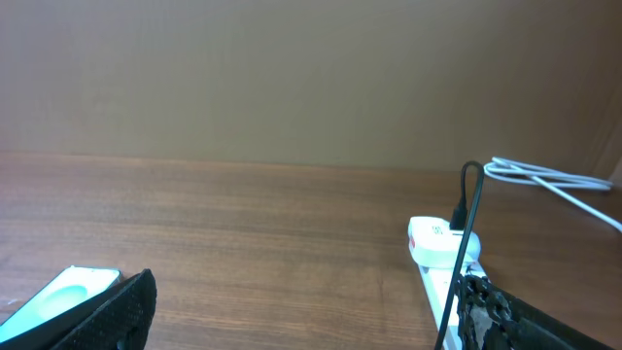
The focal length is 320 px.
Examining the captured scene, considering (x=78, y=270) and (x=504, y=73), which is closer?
(x=78, y=270)

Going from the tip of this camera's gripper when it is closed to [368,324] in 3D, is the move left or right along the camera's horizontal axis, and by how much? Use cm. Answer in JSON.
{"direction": "right", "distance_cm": 5.9}

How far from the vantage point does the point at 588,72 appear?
540mm

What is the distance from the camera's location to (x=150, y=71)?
1.915 feet

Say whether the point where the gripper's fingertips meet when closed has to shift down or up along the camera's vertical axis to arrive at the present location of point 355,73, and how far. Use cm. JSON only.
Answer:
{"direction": "up", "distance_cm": 21.5}

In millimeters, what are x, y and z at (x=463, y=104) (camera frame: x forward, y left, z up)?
(576, -285, 128)

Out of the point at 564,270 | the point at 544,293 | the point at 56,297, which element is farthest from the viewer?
the point at 564,270

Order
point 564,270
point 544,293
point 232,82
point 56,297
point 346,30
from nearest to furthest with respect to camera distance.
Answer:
point 56,297
point 544,293
point 564,270
point 346,30
point 232,82

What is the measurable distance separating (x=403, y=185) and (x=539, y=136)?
11.14 inches

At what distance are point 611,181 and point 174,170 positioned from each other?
84.6 centimetres

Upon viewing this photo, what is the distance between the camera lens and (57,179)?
563 mm

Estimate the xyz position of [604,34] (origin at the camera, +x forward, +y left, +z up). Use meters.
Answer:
(0.514, -0.486, 0.229)

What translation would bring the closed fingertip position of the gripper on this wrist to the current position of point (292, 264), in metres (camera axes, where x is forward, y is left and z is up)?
(0.281, 0.019, -0.073)

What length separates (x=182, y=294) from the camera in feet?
1.089

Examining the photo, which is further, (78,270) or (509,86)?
(509,86)

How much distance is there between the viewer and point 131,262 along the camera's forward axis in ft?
1.221

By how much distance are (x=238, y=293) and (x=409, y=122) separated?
43.5 centimetres

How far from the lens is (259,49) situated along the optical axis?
0.555 metres

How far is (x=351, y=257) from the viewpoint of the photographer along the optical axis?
391 mm

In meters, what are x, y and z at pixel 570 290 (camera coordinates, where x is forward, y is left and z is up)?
(0.347, -0.291, -0.129)

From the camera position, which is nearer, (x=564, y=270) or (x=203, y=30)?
(x=564, y=270)

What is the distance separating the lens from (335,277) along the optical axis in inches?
14.12

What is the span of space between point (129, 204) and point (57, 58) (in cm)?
33.8

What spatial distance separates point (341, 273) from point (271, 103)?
1.169 feet

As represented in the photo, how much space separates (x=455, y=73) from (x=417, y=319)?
432 millimetres

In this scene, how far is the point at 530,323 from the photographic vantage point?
6.6cm

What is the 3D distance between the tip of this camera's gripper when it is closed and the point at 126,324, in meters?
0.049
